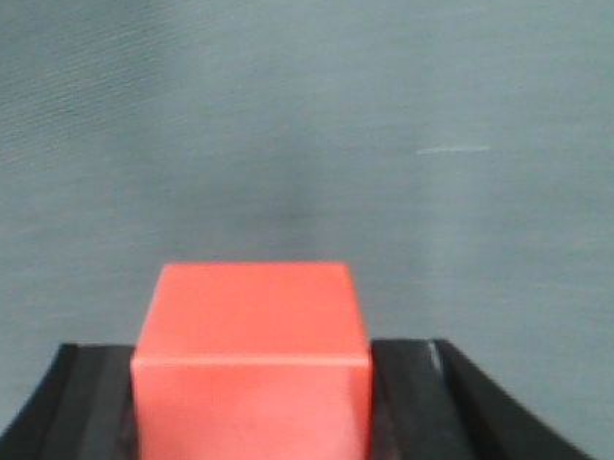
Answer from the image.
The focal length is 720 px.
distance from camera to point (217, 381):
10.4cm.
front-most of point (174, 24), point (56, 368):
Point (56, 368).
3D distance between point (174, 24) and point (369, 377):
13.2cm.
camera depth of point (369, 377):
10.6cm.
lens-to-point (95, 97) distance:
20.3cm.
